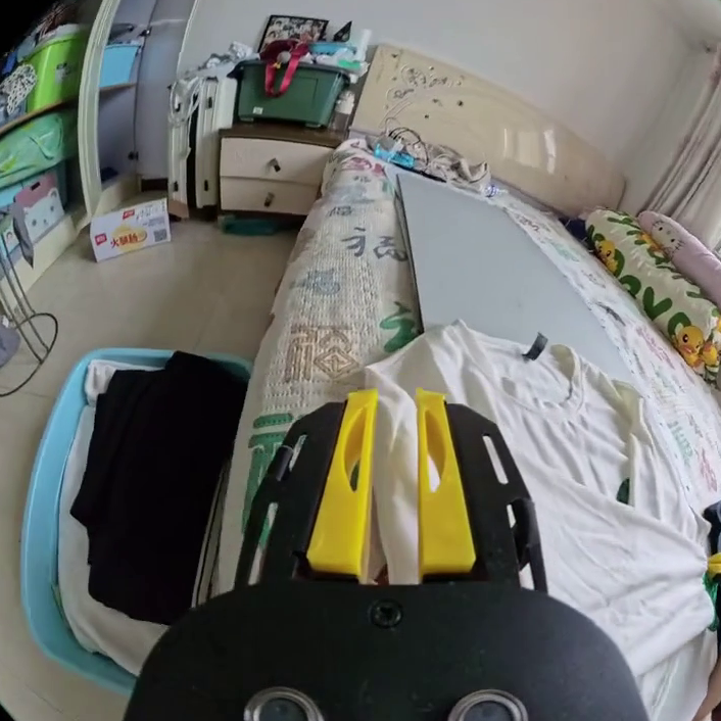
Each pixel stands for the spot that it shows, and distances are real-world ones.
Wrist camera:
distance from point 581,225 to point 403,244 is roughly 198 centimetres
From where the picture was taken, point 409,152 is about 141 centimetres away.
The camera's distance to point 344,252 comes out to 57 centimetres.
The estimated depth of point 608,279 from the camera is 115 centimetres.
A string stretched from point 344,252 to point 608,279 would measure 150 centimetres.
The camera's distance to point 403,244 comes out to 64 centimetres.
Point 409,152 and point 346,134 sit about 47 centimetres from each other.
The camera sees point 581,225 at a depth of 162 centimetres.
